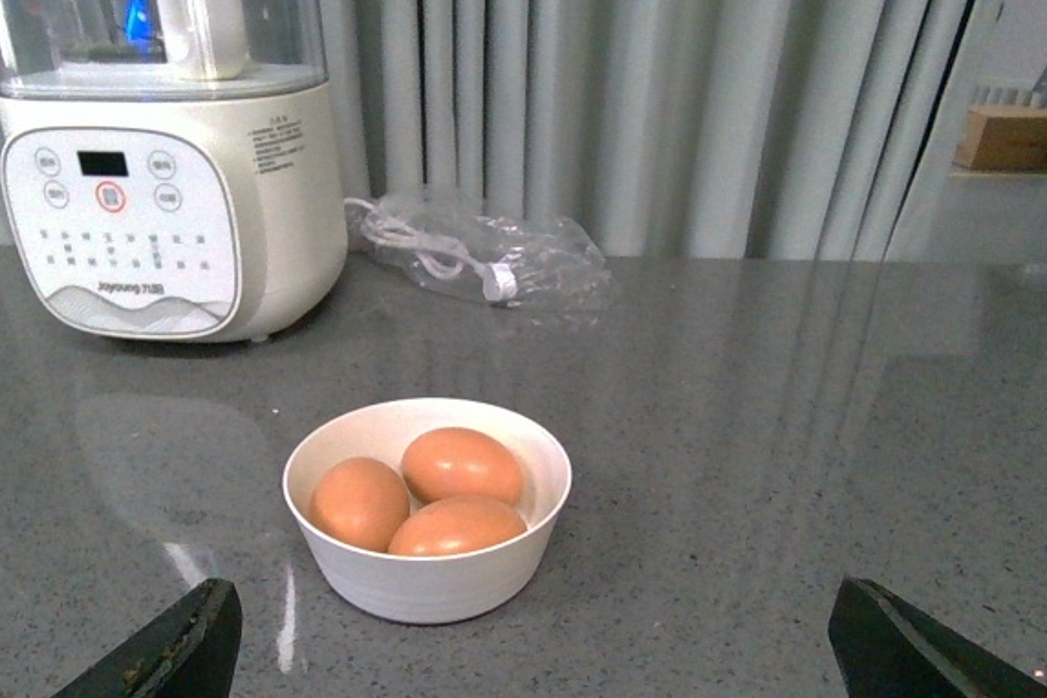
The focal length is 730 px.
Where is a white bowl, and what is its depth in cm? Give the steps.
Position in the image: (454, 587)
Endpoints: (291, 511), (557, 511)
Span in pixels = 557 - 291 = 266 px
True span ~ 10.9 cm
Depth = focal length * true span / span in pixels = 730 * 10.9 / 266 = 29.9 cm
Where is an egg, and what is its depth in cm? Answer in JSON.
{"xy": [361, 504], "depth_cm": 29.6}
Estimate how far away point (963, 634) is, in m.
0.289
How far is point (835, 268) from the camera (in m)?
0.690
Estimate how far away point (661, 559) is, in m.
0.327
